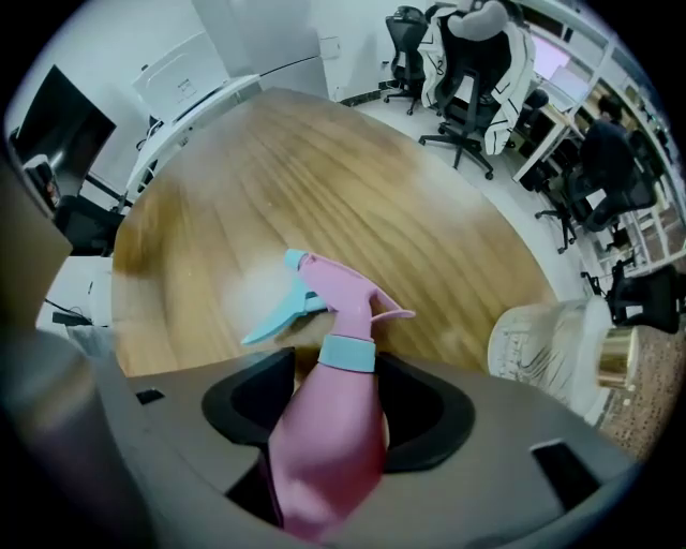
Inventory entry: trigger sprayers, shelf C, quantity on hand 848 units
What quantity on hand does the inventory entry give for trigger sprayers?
848 units

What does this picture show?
A fisheye view from a gripper holding a pink and light blue spray bottle over a wooden table, in an office with desks, monitors and chairs.

Tell me the distance from the viewpoint to the wooden table near <322, 193>. I need it in centimeters.
around 13.4 centimeters

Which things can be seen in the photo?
Spray bottle, wooden table, clear container, office chairs, desks, monitors, seated person

What's the range from the camera to the surface at <238, 280>, in centimeters?
around 12.3 centimeters

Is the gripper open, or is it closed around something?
It is closed around an object.

